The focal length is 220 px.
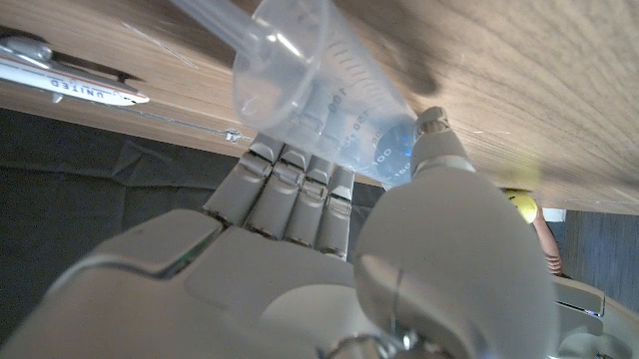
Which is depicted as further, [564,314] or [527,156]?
[564,314]

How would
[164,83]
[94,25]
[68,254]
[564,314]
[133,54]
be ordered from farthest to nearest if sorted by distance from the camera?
[68,254] → [564,314] → [164,83] → [133,54] → [94,25]

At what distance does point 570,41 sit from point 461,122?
81mm

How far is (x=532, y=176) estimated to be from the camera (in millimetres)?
281

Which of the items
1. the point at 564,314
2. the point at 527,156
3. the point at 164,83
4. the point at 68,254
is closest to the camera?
the point at 164,83

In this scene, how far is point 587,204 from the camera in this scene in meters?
0.424

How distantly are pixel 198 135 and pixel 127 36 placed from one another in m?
0.221

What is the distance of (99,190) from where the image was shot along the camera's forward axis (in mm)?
472

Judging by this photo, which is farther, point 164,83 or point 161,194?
point 161,194

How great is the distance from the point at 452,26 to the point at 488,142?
0.477ft

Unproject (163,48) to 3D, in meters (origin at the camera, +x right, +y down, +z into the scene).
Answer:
(-0.095, -0.076, 0.132)

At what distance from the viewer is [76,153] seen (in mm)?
456

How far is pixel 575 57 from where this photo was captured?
0.094 metres

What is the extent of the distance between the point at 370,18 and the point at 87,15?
14.3cm

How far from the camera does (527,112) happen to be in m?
0.140

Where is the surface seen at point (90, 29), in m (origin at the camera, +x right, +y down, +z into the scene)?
(-0.131, -0.082, 0.125)

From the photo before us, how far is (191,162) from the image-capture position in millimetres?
539

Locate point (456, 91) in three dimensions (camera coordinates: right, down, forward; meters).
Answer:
(0.078, -0.052, 0.129)

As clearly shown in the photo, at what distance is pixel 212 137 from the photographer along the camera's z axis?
13.08 inches

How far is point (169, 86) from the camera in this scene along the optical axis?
181 mm

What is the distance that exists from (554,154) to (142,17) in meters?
0.317

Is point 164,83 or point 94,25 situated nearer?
point 94,25
